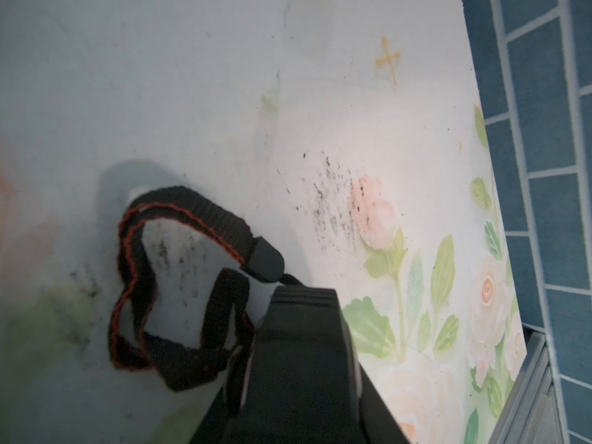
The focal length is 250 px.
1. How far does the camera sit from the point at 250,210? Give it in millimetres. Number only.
105
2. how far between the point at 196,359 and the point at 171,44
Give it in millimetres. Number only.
107
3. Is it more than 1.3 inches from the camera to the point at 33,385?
Yes.
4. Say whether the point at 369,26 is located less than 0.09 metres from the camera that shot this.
No.
